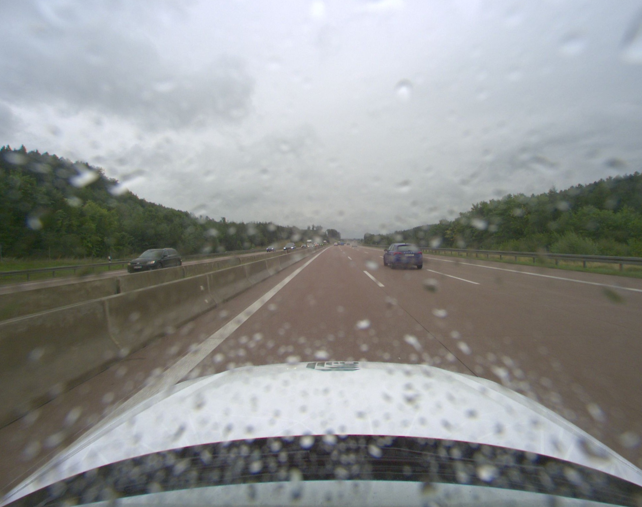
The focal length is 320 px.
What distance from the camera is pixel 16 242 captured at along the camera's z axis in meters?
35.8

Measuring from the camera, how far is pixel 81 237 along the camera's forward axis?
47.6m

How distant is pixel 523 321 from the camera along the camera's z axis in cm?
591

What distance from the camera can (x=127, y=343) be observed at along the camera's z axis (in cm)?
461

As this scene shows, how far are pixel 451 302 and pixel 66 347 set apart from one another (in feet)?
24.1

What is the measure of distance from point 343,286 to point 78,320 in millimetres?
7954

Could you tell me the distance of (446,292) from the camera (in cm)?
940

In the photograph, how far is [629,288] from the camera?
31.4ft

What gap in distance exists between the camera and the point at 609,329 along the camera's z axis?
5334mm

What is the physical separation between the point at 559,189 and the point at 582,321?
72.8 meters

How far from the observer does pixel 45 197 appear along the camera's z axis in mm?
41451

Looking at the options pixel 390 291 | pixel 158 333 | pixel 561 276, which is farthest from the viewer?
pixel 561 276

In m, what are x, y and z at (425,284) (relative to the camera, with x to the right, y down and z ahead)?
(3.67, 1.05, 11.15)

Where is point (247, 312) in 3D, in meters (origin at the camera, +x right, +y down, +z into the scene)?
(-1.60, 1.28, 7.15)

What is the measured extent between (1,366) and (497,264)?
21.7m

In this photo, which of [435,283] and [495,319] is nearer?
[495,319]

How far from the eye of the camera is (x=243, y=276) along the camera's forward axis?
10.9m

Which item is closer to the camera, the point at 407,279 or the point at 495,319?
the point at 495,319

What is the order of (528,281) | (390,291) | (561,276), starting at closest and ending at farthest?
(390,291) → (528,281) → (561,276)

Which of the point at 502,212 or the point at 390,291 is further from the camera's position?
the point at 502,212

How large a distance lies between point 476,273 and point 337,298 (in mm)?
9211

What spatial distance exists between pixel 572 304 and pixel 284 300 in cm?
695

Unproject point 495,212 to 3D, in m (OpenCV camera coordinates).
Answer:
(41.17, -9.53, 74.09)
